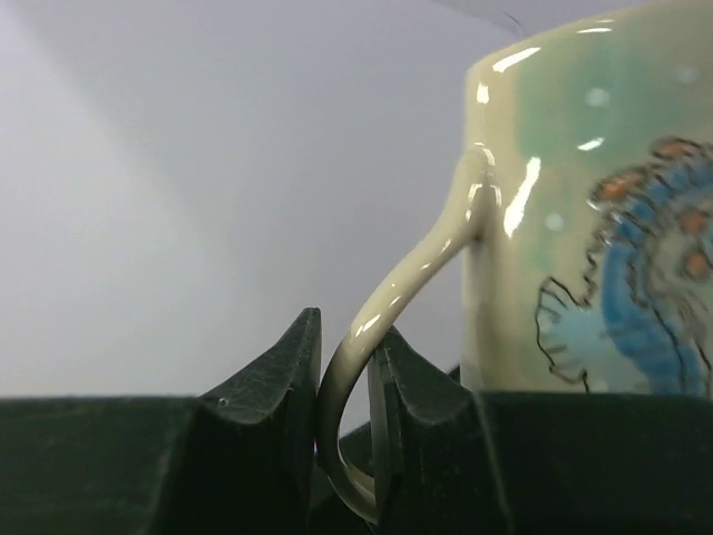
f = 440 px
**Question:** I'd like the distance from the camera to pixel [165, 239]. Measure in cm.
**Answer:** 58.5 cm

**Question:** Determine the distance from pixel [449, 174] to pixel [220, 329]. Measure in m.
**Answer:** 0.442 m

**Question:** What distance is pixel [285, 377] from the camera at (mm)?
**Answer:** 88 mm

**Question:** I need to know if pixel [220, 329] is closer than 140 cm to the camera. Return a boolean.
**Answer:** true

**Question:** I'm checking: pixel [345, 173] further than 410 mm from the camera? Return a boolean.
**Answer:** true

